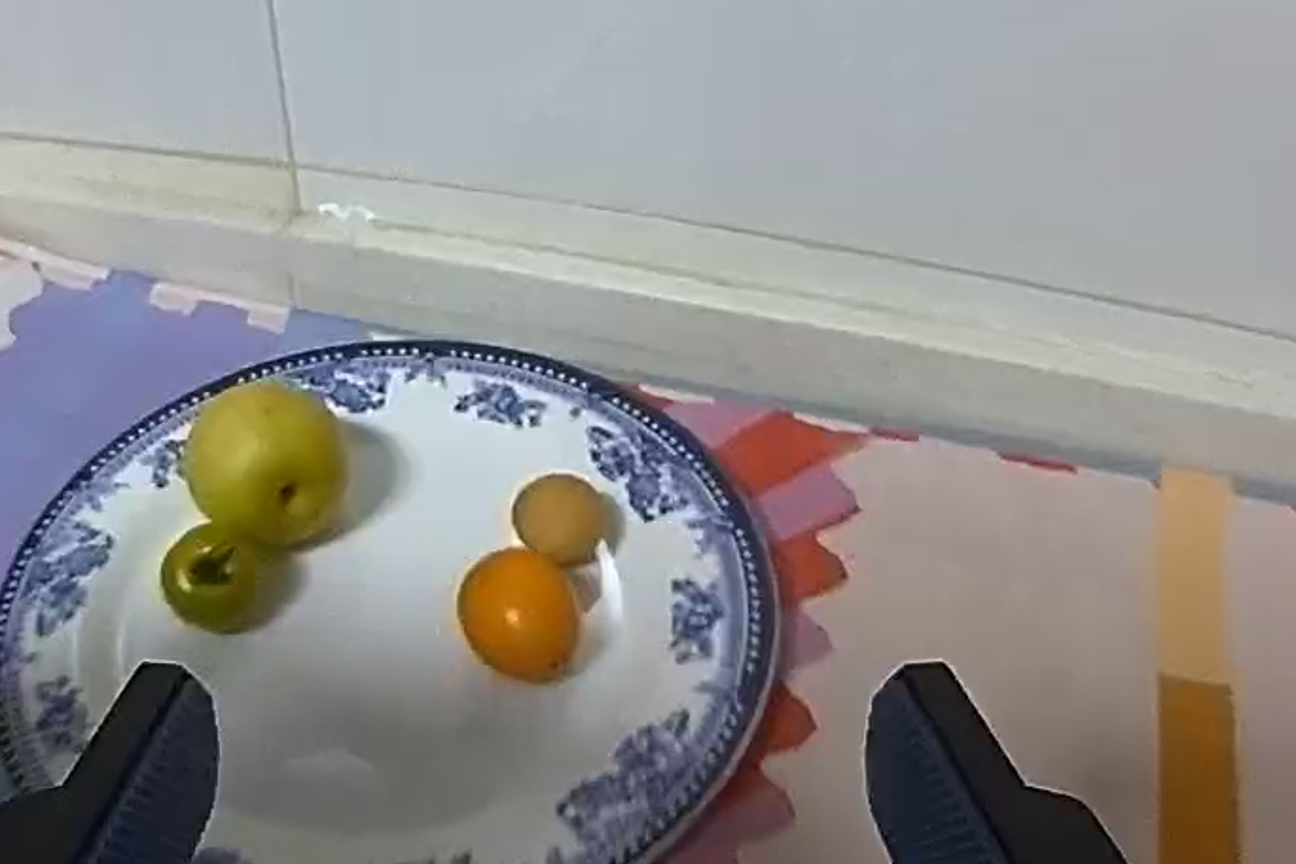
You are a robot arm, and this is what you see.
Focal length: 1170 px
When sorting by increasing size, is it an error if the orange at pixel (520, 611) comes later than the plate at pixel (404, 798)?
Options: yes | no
yes
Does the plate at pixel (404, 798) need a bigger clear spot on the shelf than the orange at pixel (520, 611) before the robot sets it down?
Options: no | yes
yes
